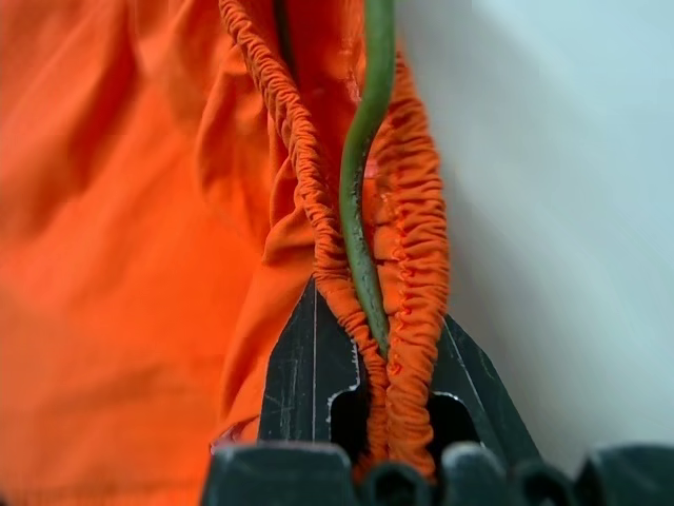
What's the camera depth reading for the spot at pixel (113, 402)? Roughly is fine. approximately 0.14 m
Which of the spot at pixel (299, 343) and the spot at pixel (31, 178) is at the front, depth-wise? the spot at pixel (299, 343)
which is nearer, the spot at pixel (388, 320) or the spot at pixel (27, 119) the spot at pixel (388, 320)
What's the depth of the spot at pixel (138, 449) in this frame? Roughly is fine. approximately 0.14 m
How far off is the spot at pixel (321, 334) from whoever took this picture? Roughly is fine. approximately 0.07 m
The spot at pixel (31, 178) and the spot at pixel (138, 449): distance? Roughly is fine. approximately 0.11 m
